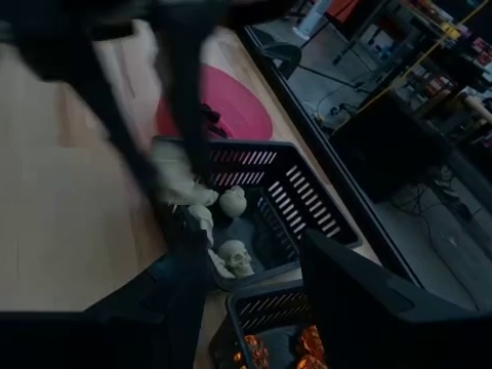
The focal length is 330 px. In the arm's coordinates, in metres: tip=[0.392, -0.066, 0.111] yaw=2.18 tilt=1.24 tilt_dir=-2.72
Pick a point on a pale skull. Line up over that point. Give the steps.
Pale skull: pixel (232, 251)
Where the gripper would land: (132, 362)
Gap right in the picture ≈ 0.051 m
Gap up in the picture ≈ 0.079 m
Picture right, in the arm's axes = (cos(yaw), sin(yaw)) = (cos(2.18), sin(2.18)) = (-0.572, 0.820)
Picture up, in the arm's axes = (-sin(yaw), cos(yaw)) = (-0.820, -0.572)
Move = gap right × picture right + gap up × picture up = 0.051 × (-0.572, 0.820) + 0.079 × (-0.820, -0.572) = (-0.094, -0.003) m
Goal = tip + move = (0.392, -0.066) + (-0.094, -0.003) = (0.298, -0.069) m
Distance to move = √((-0.094)² + (-0.003)²) = 0.094 m
Lined up already (within 0.02 m)? 0.094 ≥ 0.02, so no
